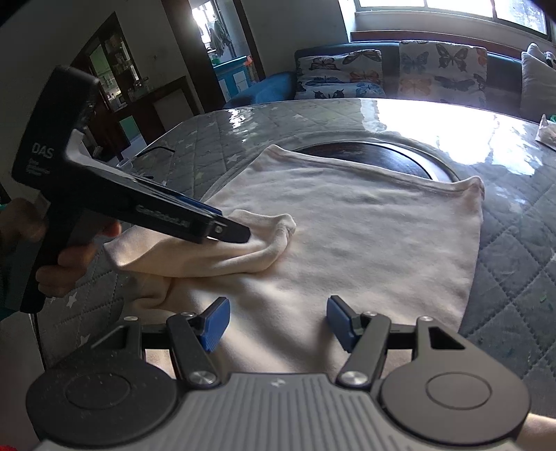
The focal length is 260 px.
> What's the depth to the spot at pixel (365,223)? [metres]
0.216
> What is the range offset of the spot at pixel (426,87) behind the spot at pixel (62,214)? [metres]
1.064
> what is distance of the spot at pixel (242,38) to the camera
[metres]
3.188
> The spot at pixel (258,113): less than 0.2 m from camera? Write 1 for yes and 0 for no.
0
